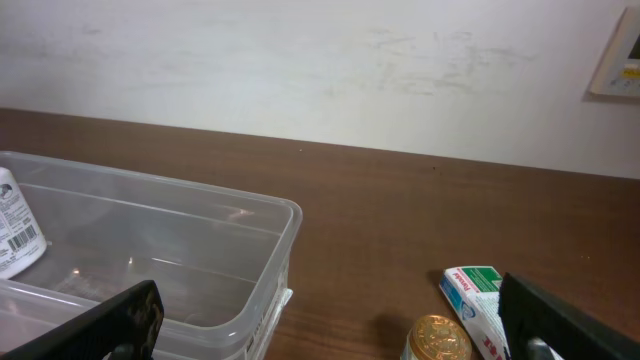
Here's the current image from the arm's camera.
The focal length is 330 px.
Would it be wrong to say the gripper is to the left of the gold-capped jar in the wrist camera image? no
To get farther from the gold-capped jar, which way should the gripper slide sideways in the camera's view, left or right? left
